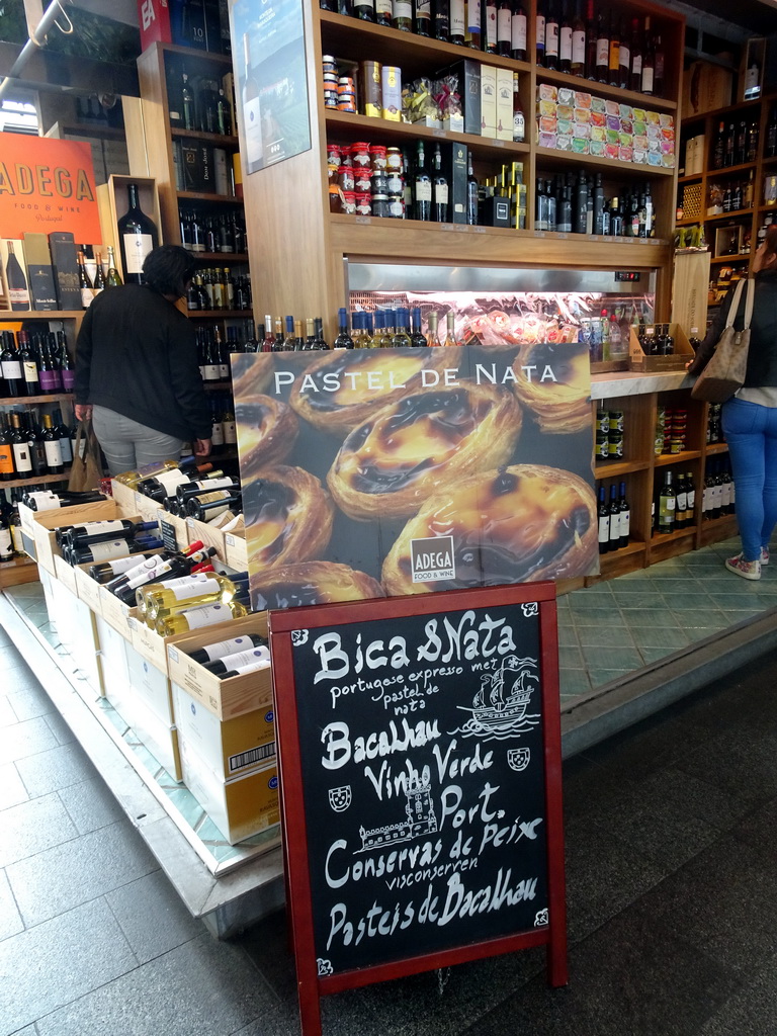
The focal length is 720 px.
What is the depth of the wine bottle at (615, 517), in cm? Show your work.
Endpoints: (614, 483), (615, 550)
Real size ≈ 37.5 cm
Apparent size = √((615 - 614)² + (550 - 483)²) = 67 px
Depth = focal length × real size / apparent size = 720 × 37.5 / 67 = 403.0 cm
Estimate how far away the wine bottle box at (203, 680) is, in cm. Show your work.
Endpoints: (224, 622), (224, 721)
Real size ≈ 25.3 cm
Apparent size = 721 - 622 = 99 px
Depth = focal length × real size / apparent size = 720 × 25.3 / 99 = 184.0 cm
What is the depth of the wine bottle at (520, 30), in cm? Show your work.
Endpoints: (519, 0), (519, 60)
Real size ≈ 31.5 cm
Apparent size = 60 - 0 = 60 px
Depth = focal length × real size / apparent size = 720 × 31.5 / 60 = 378.0 cm
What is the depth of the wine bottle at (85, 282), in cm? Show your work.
Endpoints: (82, 249), (89, 306)
Real size ≈ 35.5 cm
Apparent size = √((89 - 82)² + (306 - 249)²) = 57 px
Depth = focal length × real size / apparent size = 720 × 35.5 / 57 = 448.4 cm
